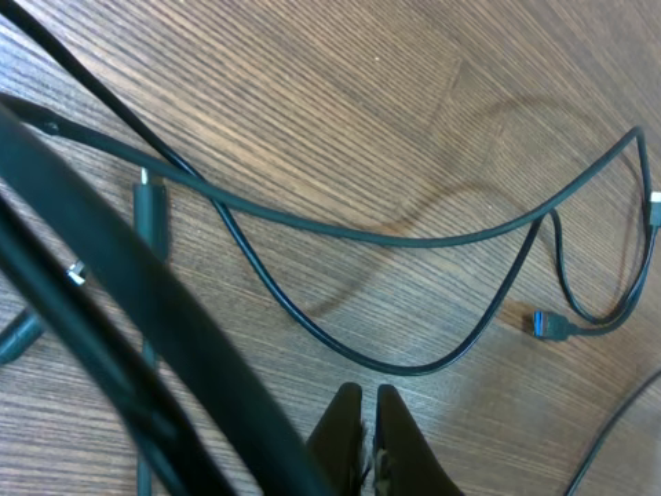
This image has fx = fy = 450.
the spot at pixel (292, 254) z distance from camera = 171 mm
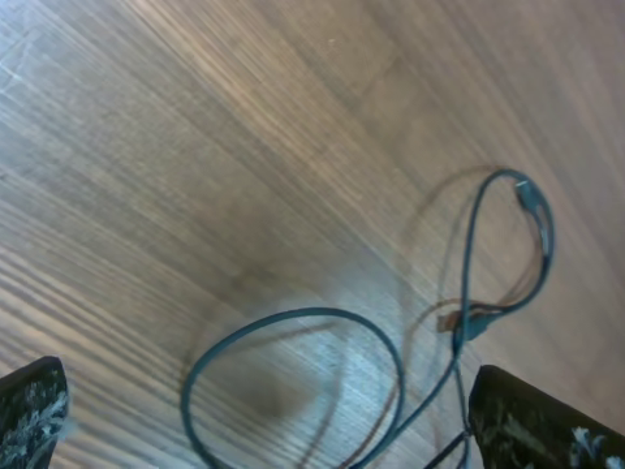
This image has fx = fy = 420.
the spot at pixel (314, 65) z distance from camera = 239 mm
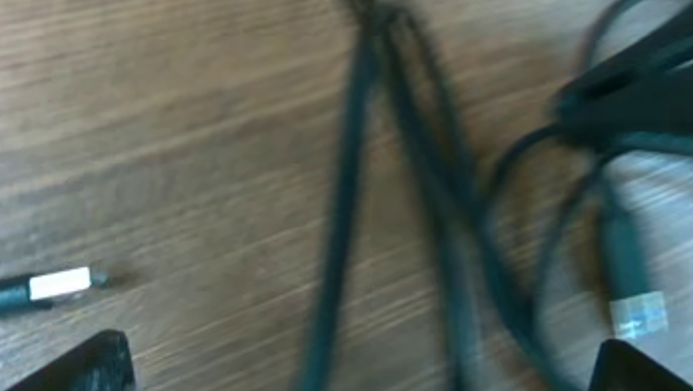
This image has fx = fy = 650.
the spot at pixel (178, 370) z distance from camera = 162 mm
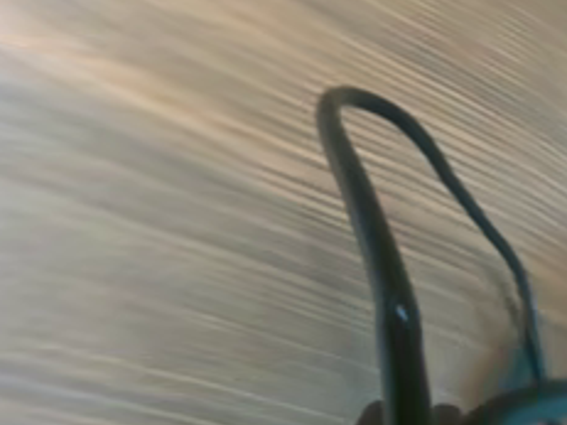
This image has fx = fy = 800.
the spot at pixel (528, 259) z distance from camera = 238 mm
